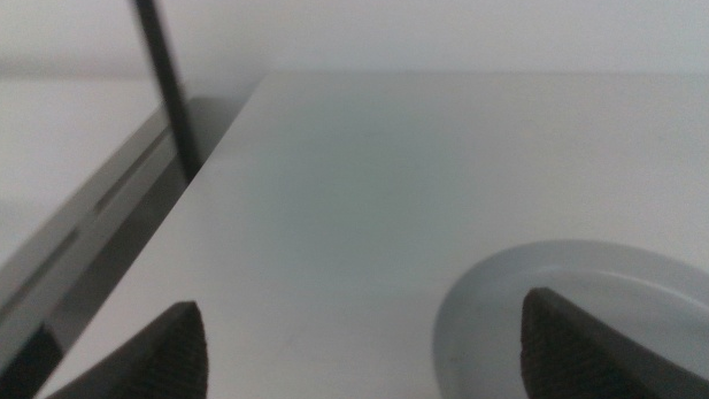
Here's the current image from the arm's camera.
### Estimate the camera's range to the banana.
I can't answer that: there isn't a banana in the photo.

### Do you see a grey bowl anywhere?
yes

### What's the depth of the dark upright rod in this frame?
It's about 413mm away.

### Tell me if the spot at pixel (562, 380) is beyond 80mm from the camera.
yes

